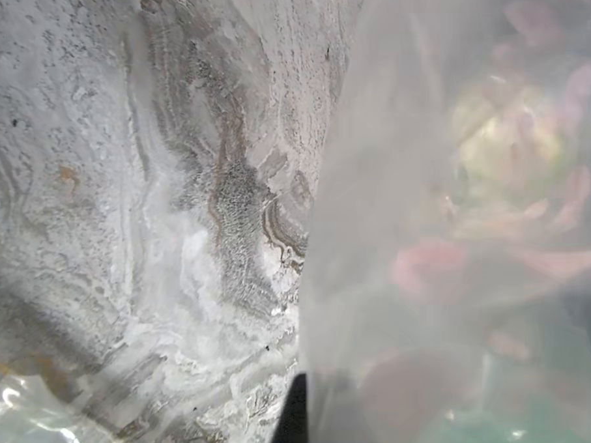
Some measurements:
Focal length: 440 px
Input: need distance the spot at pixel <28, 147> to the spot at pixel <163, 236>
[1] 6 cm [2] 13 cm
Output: 1
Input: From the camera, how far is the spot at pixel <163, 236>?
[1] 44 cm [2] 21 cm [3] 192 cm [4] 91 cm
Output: 2
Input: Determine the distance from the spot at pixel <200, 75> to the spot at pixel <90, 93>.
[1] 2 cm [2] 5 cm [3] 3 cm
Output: 2
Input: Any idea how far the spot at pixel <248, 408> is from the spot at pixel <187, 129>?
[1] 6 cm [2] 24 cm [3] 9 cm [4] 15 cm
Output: 4
